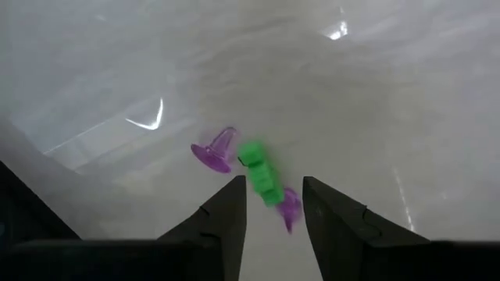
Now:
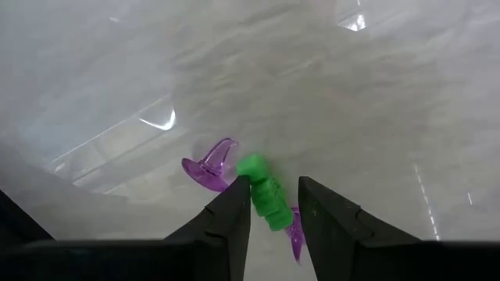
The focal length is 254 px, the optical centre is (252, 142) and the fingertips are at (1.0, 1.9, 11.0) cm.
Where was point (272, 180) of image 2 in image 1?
[267, 163]
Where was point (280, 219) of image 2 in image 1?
[273, 196]
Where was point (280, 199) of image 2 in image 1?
[274, 179]
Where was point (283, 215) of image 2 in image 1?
[276, 192]
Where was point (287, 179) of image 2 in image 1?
[280, 164]
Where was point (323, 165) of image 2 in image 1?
[311, 153]
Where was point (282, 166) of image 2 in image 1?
[276, 152]
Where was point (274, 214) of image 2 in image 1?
[269, 191]
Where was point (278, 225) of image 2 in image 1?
[272, 201]
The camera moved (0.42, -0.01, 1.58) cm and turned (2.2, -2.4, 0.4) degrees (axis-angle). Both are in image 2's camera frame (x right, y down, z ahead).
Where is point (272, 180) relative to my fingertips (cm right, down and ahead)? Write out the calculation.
Same point in image 1: (267, 163)
Lens distortion: small
Corrected for the turn = (267, 163) rotated by (-2.2, 2.4, -0.4) degrees = (278, 173)
Shift in y = 173 − 180 = -7 px, too small to triangulate
Depth ≈ 11.2 cm
Right of the camera = (x − centre x) × depth / focal length = (272 − 252) × 11.2 / 254 = 0.9 cm
Down from the camera = (y − centre y) × depth / focal length = (180 − 142) × 11.2 / 254 = 1.7 cm
From the fingertips = (right, down, depth) − fingertips = (0.9, 1.7, 11.2) − (1.0, 1.9, 11.0) = (-0.1, -0.2, 0.2) cm
Between the fingers? yes
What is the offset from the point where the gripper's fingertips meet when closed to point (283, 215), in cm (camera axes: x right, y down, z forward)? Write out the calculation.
Same point in image 1: (276, 192)
Lens distortion: small, but the parallax is too slight for a reliable depth
Depth ≈ 11.1 cm
Right of the camera = (x − centre x) × depth / focal length = (283 − 252) × 11.1 / 254 = 1.4 cm
Down from the camera = (y − centre y) × depth / focal length = (215 − 142) × 11.1 / 254 = 3.2 cm
From the fingertips = (right, down, depth) − fingertips = (1.4, 3.2, 11.1) − (1.0, 1.9, 11.0) = (0.4, 1.3, 0.1) cm
Between the fingers? maybe
